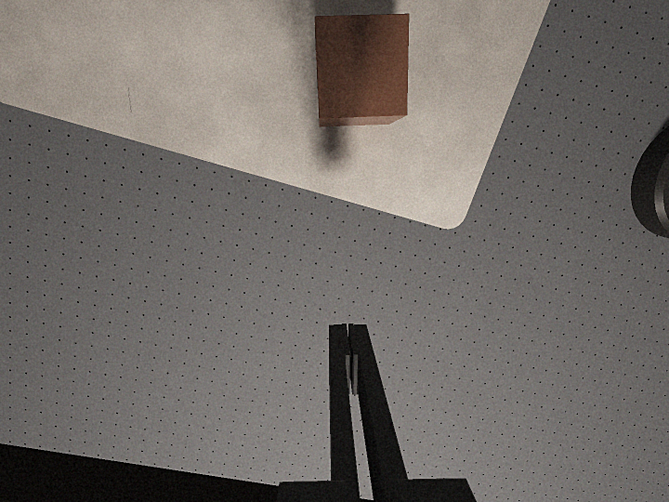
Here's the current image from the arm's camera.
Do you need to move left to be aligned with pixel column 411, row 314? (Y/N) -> N
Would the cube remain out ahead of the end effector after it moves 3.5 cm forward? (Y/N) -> Y
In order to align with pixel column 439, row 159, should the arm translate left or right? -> right
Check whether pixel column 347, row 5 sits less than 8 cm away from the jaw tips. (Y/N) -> N
